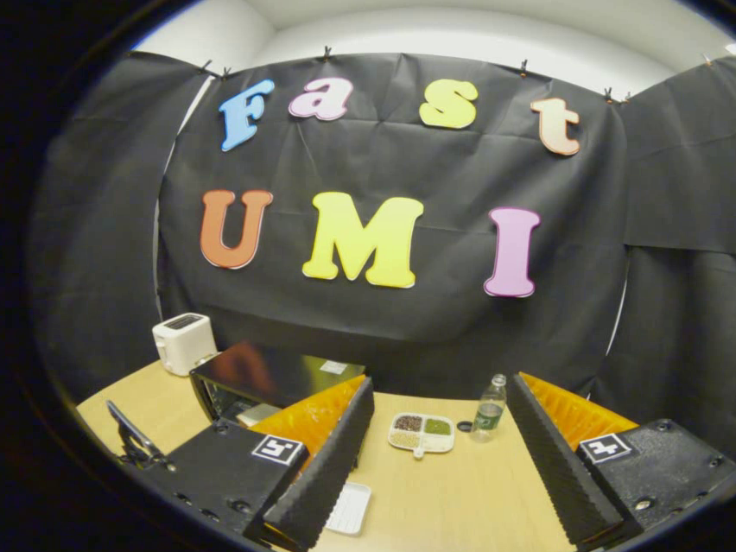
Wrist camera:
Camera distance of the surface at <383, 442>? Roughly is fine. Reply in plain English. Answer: I'd estimate 564 mm.
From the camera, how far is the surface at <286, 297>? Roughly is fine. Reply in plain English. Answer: Roughly 887 mm.
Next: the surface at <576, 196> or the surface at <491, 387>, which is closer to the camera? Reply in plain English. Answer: The surface at <491, 387> is the nearer one.
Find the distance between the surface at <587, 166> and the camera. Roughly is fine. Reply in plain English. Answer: I'd estimate 652 mm.
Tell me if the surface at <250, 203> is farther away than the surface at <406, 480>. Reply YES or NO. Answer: YES
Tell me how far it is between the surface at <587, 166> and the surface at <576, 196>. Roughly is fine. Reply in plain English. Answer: I'd say 149 mm.
